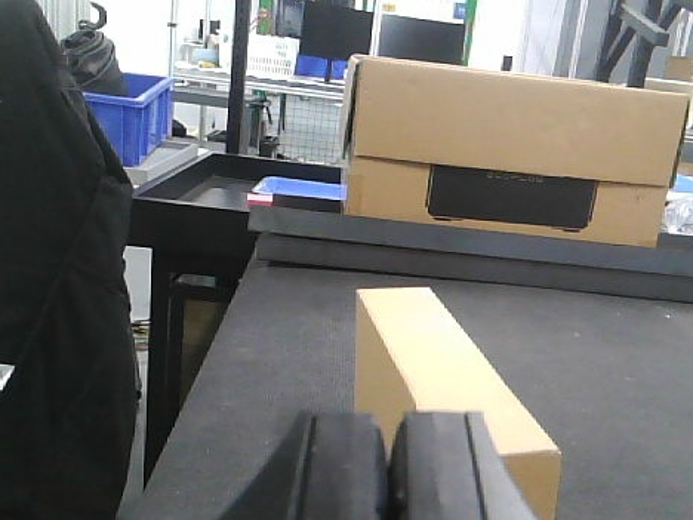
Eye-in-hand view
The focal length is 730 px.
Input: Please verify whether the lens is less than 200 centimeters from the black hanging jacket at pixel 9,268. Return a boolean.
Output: True
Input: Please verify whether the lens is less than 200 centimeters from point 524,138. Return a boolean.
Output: True
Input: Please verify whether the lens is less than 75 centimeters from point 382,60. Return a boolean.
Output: False
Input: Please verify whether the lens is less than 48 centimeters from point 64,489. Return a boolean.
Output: False
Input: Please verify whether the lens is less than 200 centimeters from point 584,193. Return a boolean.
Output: True
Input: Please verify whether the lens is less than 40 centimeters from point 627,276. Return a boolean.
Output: False
